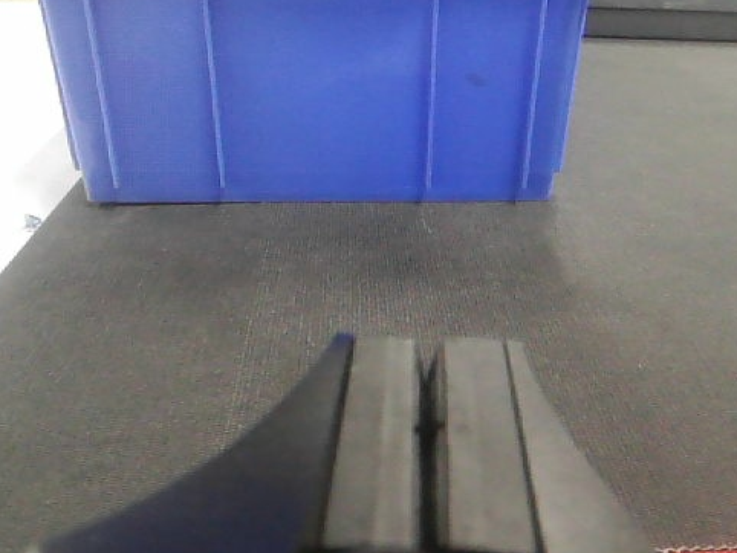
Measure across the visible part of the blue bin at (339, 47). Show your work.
Actual size ≈ 31.5 cm
Edges: (50, 50), (579, 46)
Apparent size = √((579 - 50)² + (50 - 46)²) = 529 px
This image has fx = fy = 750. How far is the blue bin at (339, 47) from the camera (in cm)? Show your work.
Distance from the camera = focal length · actual size / apparent size = 750 · 31.5 / 529 = 44.7 cm
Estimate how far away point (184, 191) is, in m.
0.489
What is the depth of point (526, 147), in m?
0.499
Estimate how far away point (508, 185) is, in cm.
51.8
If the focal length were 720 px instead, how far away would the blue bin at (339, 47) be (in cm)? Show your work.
Distance from the camera = focal length · actual size / apparent size = 720 · 31.5 / 529 = 42.9 cm
